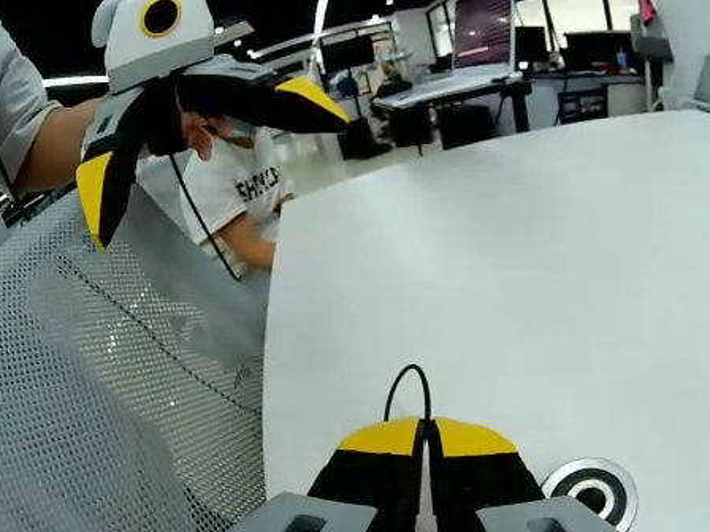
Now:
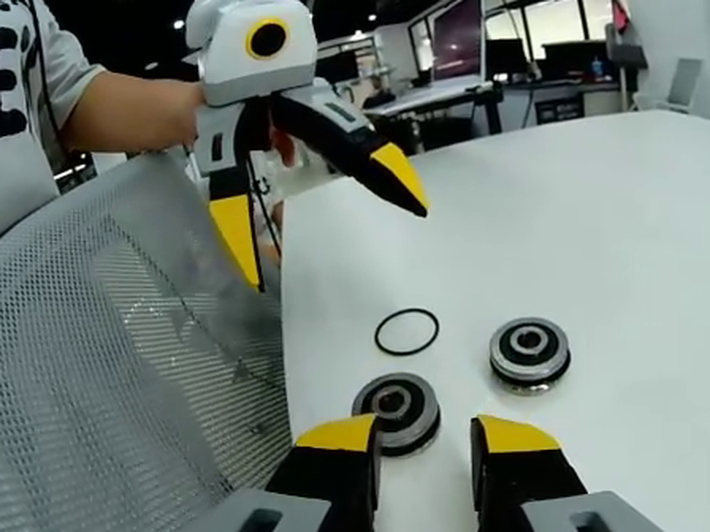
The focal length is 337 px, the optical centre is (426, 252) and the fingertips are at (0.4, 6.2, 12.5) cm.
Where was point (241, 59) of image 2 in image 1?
[137, 39]
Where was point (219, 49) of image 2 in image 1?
[116, 34]
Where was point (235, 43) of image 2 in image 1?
[130, 24]
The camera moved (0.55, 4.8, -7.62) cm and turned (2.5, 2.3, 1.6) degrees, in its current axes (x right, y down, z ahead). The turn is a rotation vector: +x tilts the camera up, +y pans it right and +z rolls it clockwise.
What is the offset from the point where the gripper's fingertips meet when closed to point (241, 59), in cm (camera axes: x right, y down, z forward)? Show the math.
Same point in image 1: (137, 39)
Lens distortion: too large to triangulate
Estimated depth ≈ 15.4 cm
Right of the camera ≈ -11.0 cm
Down from the camera ≈ -11.5 cm
From the fingertips = (right, down, depth) − fingertips = (-11.0, -11.5, 15.4) − (0.4, 6.2, 12.5) = (-11.4, -17.7, 2.9) cm
Between the fingers? no
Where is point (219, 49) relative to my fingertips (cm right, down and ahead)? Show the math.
Same point in image 1: (116, 34)
Lens distortion: too large to triangulate
Estimated depth ≈ 14.2 cm
Right of the camera ≈ -12.1 cm
Down from the camera ≈ -11.8 cm
From the fingertips = (right, down, depth) − fingertips = (-12.1, -11.8, 14.2) − (0.4, 6.2, 12.5) = (-12.5, -18.0, 1.7) cm
Between the fingers? no
